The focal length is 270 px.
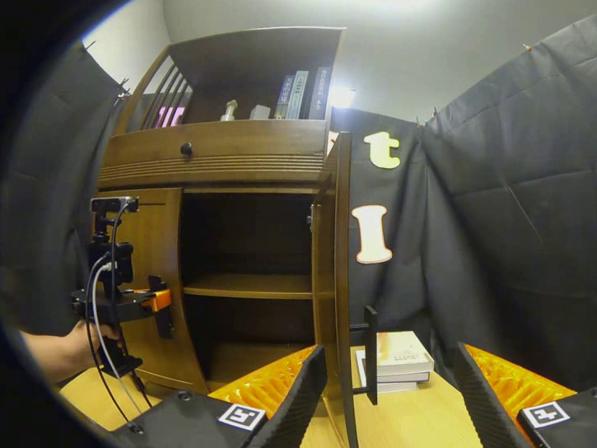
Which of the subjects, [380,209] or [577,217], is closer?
[577,217]

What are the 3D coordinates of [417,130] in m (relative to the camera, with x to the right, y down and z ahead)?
(0.716, -0.704, 1.481)

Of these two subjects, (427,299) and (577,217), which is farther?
(427,299)

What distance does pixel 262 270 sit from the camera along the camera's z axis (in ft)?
2.935

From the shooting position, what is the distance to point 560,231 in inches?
17.09

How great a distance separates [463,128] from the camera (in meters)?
0.968

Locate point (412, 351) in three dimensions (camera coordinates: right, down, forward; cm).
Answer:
(30.6, 42.8, 63.7)

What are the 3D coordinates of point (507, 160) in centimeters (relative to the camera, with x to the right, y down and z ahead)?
(68.3, -26.9, 66.4)

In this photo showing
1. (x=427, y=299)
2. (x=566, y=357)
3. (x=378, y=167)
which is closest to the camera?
(x=566, y=357)

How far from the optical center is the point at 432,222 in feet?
3.758

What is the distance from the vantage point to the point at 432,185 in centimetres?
121.9

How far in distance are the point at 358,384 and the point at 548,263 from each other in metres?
0.685

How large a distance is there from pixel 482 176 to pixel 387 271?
695mm

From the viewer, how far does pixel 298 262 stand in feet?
2.919

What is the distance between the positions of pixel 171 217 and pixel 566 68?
1.125 meters

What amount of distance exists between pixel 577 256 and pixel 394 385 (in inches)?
25.43

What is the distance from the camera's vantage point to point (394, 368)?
0.577 metres

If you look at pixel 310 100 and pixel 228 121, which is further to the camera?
pixel 310 100

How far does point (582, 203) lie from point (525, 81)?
55.5 centimetres

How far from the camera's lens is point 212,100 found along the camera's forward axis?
0.925 meters

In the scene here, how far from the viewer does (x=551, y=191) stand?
47.0 cm

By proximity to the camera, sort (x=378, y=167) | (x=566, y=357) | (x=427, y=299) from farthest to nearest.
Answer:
1. (x=378, y=167)
2. (x=427, y=299)
3. (x=566, y=357)

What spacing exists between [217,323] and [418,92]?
76.20 inches
